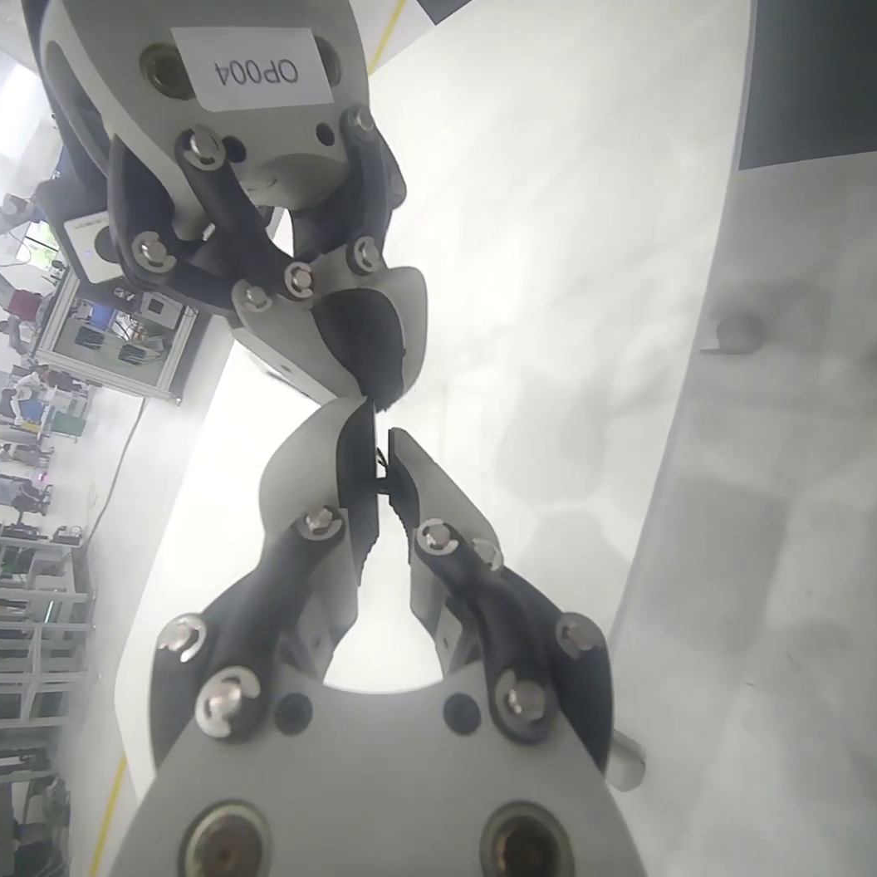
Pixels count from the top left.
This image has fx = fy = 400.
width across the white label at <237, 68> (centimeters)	1.9
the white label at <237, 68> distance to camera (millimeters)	85
